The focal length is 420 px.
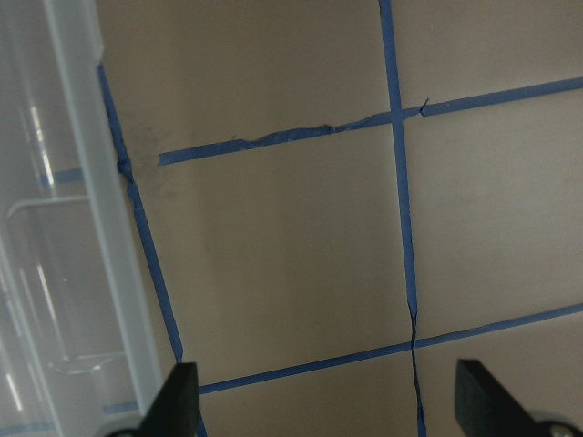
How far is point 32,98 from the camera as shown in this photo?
1.107 feet

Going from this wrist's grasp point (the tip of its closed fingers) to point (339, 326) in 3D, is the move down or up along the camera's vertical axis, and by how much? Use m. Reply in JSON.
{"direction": "down", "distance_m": 0.053}

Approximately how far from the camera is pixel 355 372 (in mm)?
449

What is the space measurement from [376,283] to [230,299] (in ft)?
0.478

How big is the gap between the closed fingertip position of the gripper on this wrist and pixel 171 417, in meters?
0.063

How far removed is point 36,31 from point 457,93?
35.0 cm

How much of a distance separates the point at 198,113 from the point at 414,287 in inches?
10.50

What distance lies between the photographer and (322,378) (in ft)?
1.464

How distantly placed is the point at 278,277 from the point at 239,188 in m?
0.095

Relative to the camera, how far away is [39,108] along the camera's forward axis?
1.117 feet

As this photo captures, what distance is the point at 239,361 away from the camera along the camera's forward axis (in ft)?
1.408

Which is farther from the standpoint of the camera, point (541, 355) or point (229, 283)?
point (541, 355)

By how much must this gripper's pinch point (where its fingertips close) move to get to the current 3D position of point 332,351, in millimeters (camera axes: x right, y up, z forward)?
(26, -82, 278)

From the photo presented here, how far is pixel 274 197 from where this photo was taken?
383 millimetres

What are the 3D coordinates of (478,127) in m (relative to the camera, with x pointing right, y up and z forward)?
(0.166, 0.081, 0.385)

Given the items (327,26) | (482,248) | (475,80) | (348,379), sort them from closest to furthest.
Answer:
(327,26) < (475,80) < (482,248) < (348,379)

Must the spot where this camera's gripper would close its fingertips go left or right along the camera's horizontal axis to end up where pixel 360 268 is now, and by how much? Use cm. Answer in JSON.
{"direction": "right", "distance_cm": 5.1}

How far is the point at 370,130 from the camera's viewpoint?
0.375 meters

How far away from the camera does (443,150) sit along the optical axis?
388 millimetres

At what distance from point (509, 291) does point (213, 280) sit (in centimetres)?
30.5

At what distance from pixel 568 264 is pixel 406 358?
0.196 meters

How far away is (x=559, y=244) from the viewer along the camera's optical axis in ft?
1.414

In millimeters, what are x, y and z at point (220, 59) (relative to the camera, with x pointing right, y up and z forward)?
(-62, 128, 345)

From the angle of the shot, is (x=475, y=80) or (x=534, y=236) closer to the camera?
(x=475, y=80)

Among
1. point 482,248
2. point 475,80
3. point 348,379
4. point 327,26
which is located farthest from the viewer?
point 348,379

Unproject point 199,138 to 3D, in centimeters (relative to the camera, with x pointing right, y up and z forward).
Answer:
(-8.4, 6.6, 36.1)

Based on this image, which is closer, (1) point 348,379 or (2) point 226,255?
(2) point 226,255
